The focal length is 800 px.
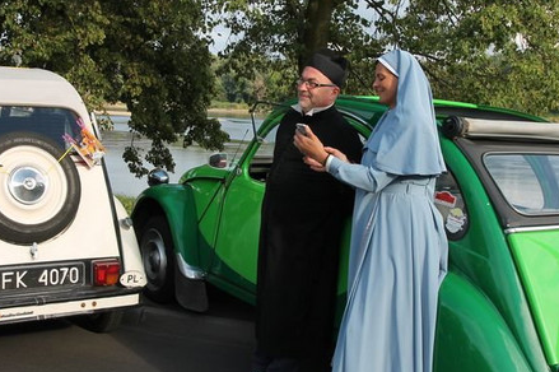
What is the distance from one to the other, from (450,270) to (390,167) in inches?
25.5

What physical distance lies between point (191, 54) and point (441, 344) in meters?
10.1

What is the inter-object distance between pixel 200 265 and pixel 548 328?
3.02m

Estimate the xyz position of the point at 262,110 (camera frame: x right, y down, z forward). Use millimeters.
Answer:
(-122, -559, 5879)

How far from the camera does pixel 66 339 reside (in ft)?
18.9

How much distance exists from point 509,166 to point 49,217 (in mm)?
2934

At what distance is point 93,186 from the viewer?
561 centimetres

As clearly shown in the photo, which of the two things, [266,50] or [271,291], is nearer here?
[271,291]

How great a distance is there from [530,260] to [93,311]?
2.89m

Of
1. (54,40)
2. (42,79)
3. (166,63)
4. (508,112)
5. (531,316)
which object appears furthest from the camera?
(166,63)

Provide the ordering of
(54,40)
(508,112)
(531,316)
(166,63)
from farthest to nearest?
(166,63) → (54,40) → (508,112) → (531,316)

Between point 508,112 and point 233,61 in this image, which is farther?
point 233,61

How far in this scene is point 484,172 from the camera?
3978 mm

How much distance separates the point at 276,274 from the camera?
4.22 metres

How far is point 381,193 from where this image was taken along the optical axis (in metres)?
3.80

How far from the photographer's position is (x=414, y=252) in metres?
3.69

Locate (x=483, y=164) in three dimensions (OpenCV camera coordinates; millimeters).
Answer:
(1025, -106, 4020)

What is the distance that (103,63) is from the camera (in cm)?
1220

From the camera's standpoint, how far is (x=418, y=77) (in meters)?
3.70

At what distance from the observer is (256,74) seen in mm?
14361

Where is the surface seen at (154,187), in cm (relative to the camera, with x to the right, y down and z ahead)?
(-104, 2, 666)

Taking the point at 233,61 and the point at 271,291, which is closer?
the point at 271,291

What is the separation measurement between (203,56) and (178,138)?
1767 mm
